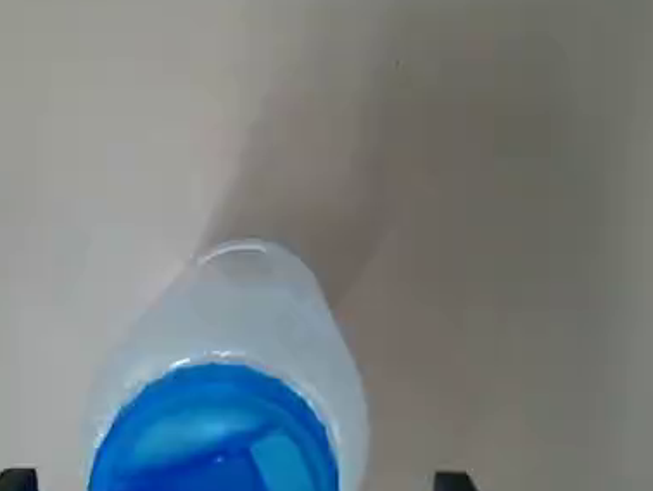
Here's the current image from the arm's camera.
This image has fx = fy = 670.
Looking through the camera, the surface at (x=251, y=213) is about 0.392 m away.
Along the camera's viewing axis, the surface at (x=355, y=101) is 0.392 m out.
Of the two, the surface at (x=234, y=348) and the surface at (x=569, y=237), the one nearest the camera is the surface at (x=234, y=348).
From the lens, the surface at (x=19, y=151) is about 0.377 m away.
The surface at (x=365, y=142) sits 0.395 m from the camera.
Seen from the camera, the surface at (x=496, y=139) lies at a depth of 0.401 m.
